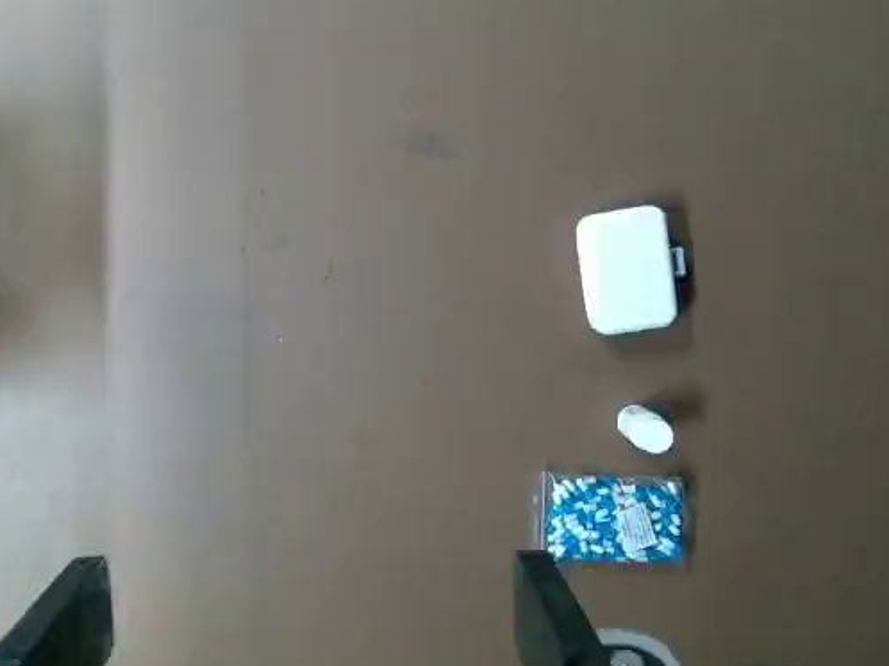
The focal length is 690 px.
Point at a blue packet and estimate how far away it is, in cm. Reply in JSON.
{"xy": [597, 518], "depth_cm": 65.1}
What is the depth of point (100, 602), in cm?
13.9
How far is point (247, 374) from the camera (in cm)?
66.6
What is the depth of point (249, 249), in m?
0.656
